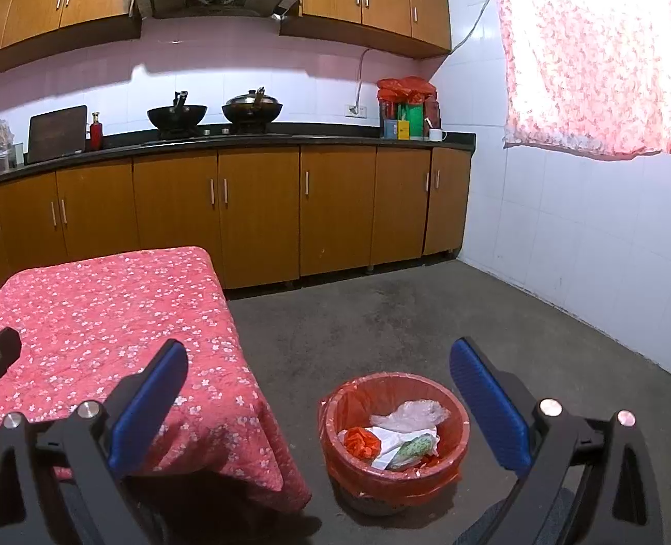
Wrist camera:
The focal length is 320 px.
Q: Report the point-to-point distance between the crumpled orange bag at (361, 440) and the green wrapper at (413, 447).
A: 0.3 feet
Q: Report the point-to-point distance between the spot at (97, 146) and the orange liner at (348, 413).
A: 5.9 feet
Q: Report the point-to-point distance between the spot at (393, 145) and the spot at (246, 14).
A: 4.1 feet
